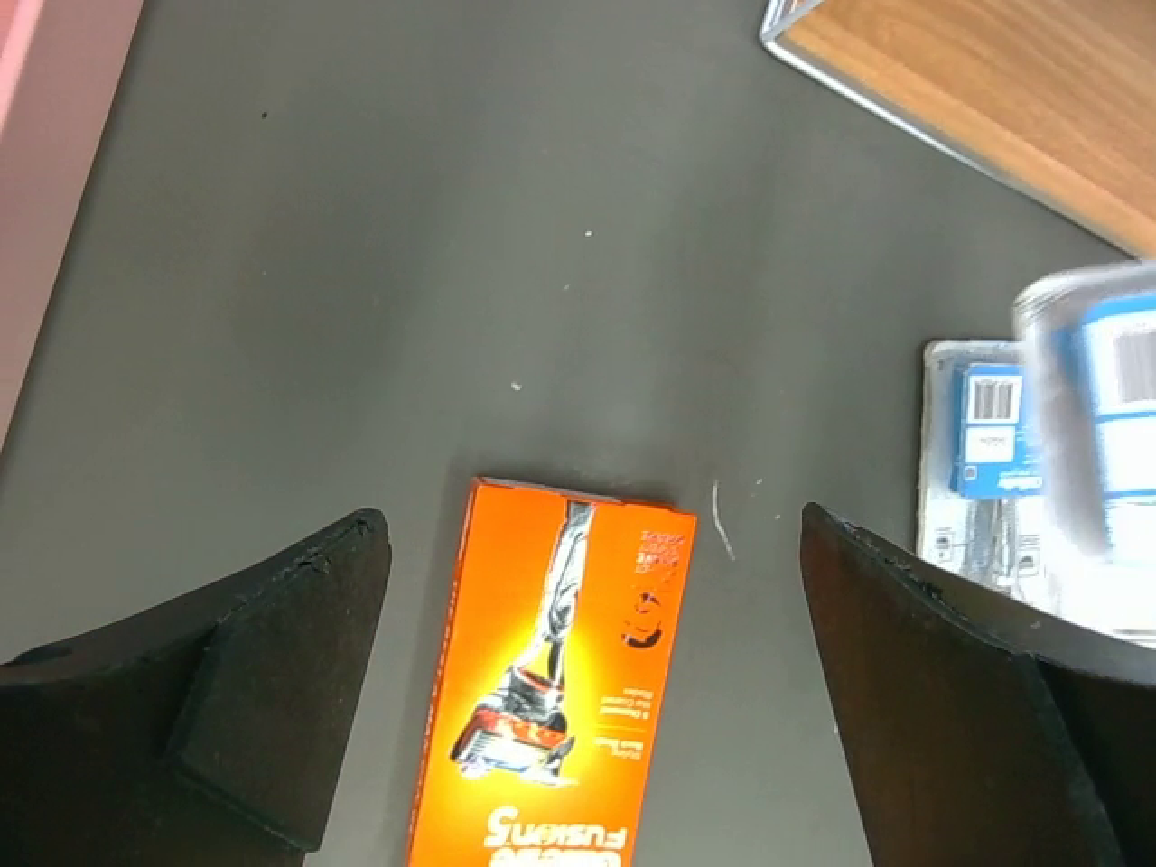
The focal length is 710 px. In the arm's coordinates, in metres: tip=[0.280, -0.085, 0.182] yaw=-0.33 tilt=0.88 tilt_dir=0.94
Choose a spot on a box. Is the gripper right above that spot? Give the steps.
Box: pixel (568, 582)
Where the gripper would land: (469, 465)
Gap right in the picture ≈ 0.038 m
Gap up in the picture ≈ -0.048 m
Picture right, in the arm's axes = (cos(yaw), sin(yaw)) = (cos(-0.33), sin(-0.33)) = (0.946, -0.324)
Picture up, in the arm's axes = (-sin(yaw), cos(yaw)) = (0.324, 0.946)
Move = gap right × picture right + gap up × picture up = 0.038 × (0.946, -0.324) + (-0.048) × (0.324, 0.946) = (0.020, -0.058) m
Target = tip + move = (0.280, -0.085) + (0.020, -0.058) = (0.300, -0.143) m
Distance to move = √(0.020² + (-0.058)²) = 0.061 m
Lined up (within 0.02 m)? 0.061 ≥ 0.02, so no
